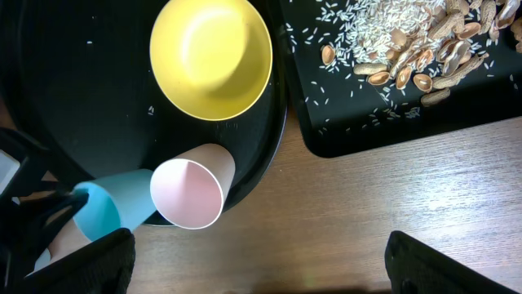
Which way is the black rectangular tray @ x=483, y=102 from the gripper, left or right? Right.
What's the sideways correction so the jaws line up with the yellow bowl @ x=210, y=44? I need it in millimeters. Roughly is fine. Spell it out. Left: fifty-three millimetres.
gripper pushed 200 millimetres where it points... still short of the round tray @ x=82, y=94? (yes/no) Yes.
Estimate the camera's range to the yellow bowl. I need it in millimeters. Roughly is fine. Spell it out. Two hundred eighty-five millimetres.
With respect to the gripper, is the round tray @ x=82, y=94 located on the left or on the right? Left.
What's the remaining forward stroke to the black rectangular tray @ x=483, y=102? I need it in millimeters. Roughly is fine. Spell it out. One hundred eighty-six millimetres.
